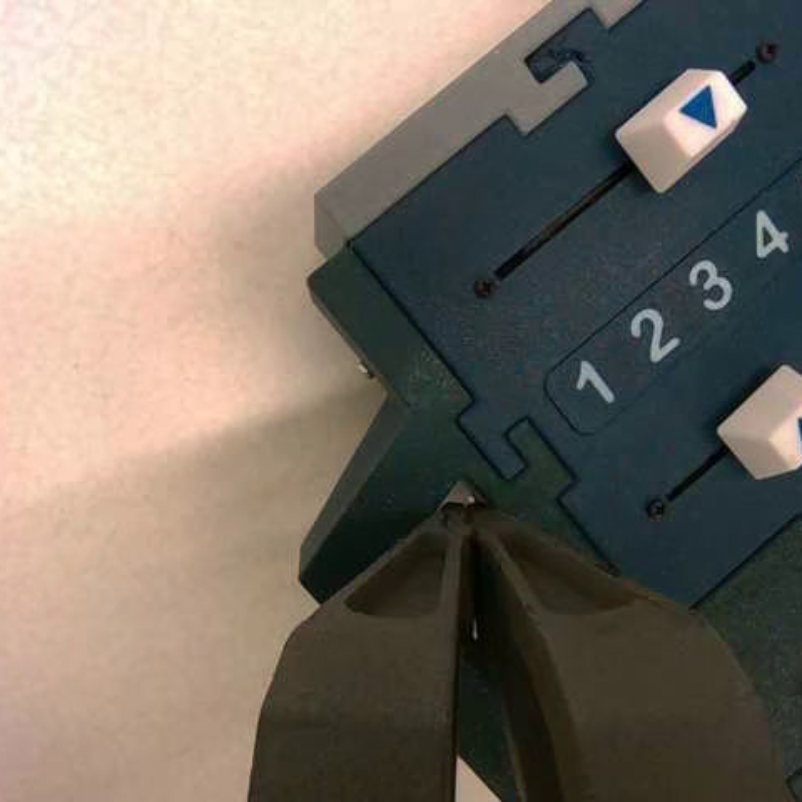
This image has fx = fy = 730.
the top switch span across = 1.3 cm
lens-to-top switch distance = 12.0 cm
